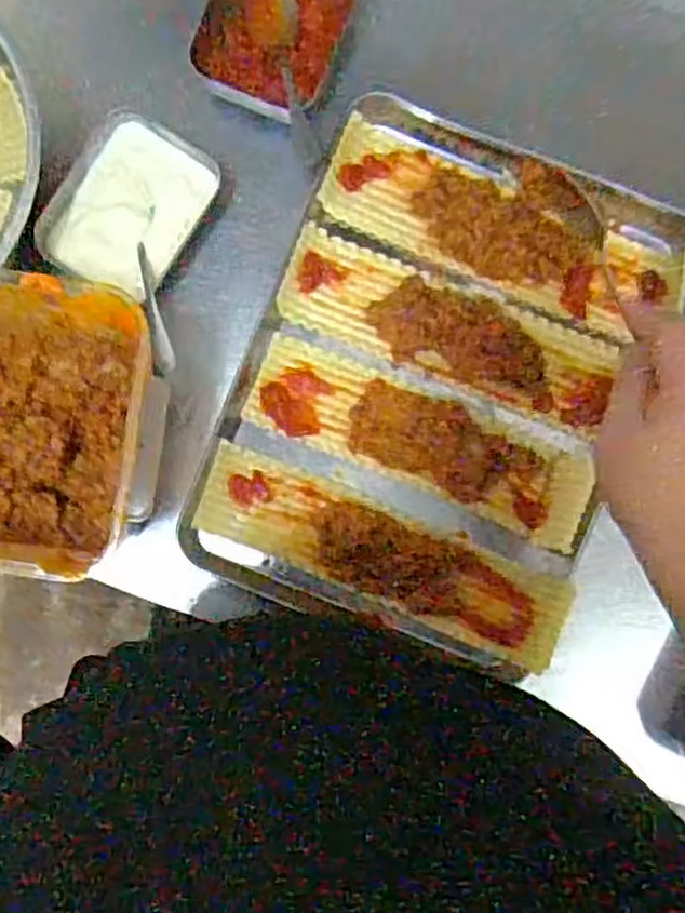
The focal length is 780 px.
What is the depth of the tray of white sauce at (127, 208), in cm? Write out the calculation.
Edge pixels: (174, 134), (80, 279)
True size ≈ 13.9 cm
Size in pixels = √((174 - 80)² + (279 - 134)²) = 173 px
Distance = focal length × true size / size in pixels = 780 × 13.9 / 173 = 62.7 cm
